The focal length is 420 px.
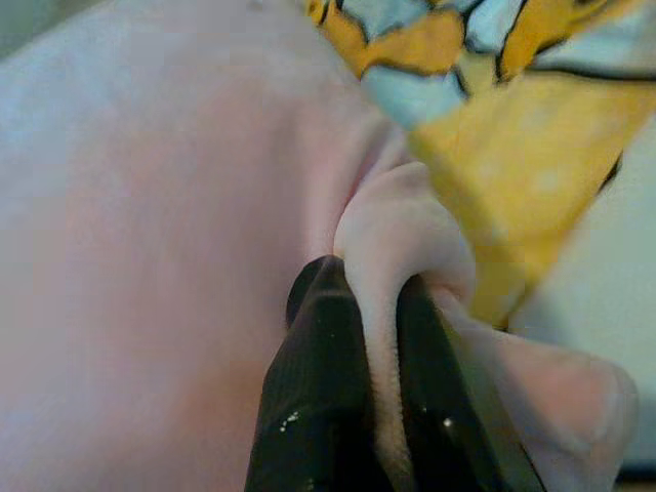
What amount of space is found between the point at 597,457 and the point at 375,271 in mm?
50

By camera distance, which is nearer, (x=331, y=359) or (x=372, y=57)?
(x=331, y=359)

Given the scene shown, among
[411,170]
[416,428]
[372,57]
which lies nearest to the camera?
[416,428]

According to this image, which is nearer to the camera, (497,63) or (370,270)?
(370,270)

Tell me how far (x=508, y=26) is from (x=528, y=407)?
24.4 centimetres

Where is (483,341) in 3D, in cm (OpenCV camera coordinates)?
(3.3, 2.0, 8.7)

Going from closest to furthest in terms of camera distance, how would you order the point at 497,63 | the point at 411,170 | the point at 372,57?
the point at 411,170 → the point at 497,63 → the point at 372,57

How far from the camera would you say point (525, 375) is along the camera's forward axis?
0.265 feet

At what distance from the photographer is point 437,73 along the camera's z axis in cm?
26.0

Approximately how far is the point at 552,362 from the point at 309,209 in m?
0.071

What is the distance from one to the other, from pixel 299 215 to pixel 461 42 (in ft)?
0.691

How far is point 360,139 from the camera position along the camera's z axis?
0.438 feet

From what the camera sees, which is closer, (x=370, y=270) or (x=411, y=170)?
(x=370, y=270)

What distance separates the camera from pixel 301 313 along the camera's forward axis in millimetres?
67

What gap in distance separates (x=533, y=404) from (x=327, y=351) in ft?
0.147

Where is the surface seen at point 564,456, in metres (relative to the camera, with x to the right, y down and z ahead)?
(0.042, 0.037, 0.074)

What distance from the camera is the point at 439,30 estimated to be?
28.1 cm

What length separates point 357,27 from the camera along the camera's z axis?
32.7 cm

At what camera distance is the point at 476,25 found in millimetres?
266

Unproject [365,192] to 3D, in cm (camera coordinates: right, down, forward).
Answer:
(1.0, -1.4, 11.5)

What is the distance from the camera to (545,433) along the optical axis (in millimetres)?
76

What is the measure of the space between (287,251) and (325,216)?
0.015 metres

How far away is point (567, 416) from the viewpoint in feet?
0.250
